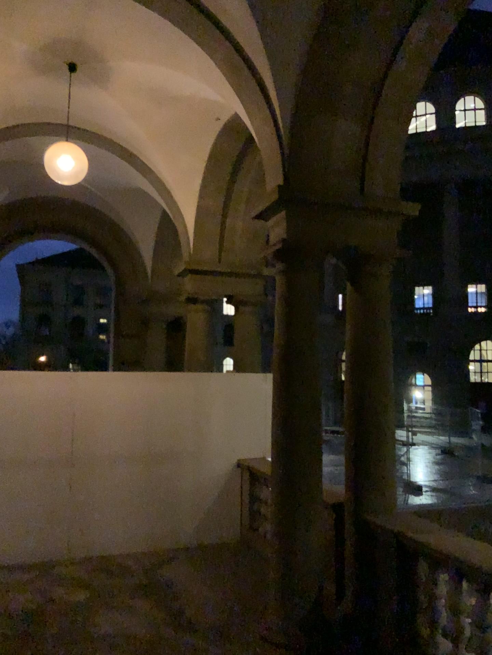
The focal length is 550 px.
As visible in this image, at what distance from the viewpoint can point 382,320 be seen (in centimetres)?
452

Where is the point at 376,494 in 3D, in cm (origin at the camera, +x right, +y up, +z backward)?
(104, -138, -434)

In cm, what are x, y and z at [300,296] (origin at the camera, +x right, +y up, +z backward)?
(43, 19, -434)

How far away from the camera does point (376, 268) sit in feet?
14.8

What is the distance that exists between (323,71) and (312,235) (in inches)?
48.5

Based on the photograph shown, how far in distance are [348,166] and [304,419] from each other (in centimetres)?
209

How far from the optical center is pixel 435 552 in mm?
3545

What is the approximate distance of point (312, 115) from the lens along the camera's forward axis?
427 cm

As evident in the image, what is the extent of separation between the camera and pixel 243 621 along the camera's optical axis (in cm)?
444

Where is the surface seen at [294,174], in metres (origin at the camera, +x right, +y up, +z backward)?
(0.39, 1.15, -4.31)

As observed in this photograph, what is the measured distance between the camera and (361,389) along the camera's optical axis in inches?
179

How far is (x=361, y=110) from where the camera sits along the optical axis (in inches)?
173

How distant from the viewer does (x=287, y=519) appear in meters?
4.12

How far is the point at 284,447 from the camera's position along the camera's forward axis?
4.18 m
